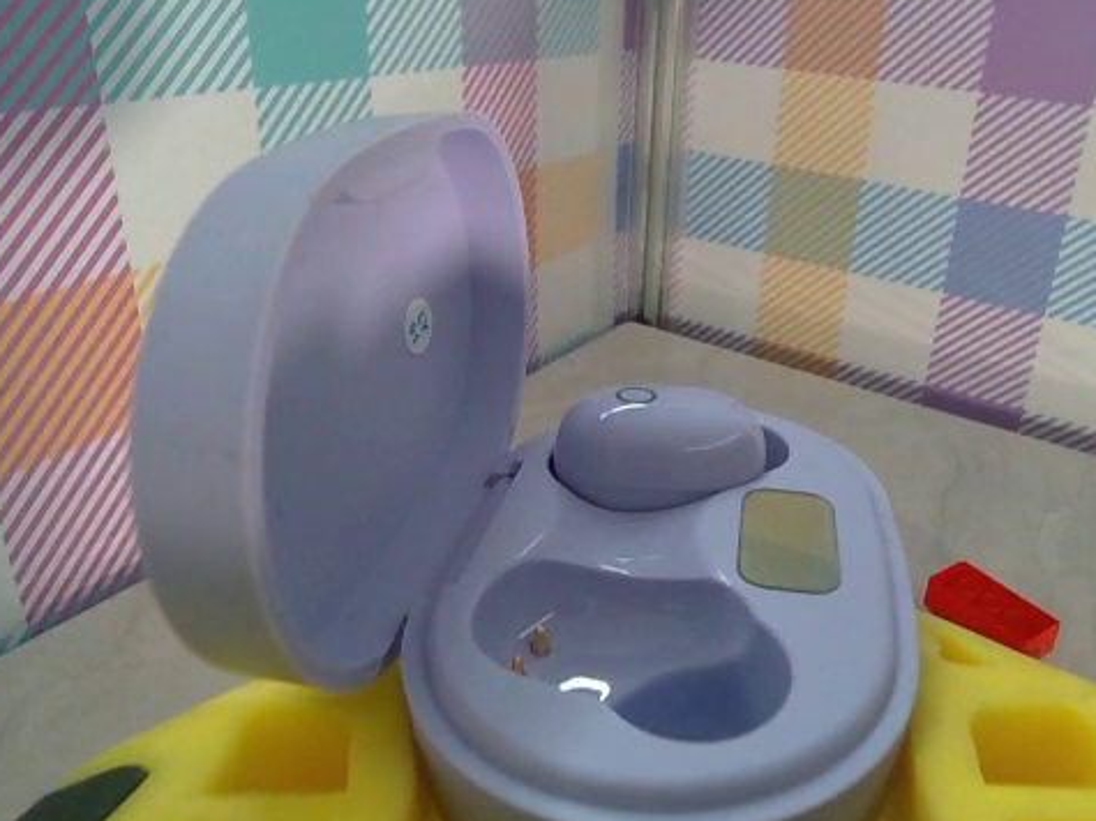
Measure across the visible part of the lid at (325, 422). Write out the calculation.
Actual span ≈ 3.9 cm
Endpoints: (300, 678), (355, 123)
Span in pixels = sqrt((355 - 300)^2 + (678 - 123)^2) = 558 px
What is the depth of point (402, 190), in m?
0.08
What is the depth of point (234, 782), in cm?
6.2
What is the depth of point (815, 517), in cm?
8.3
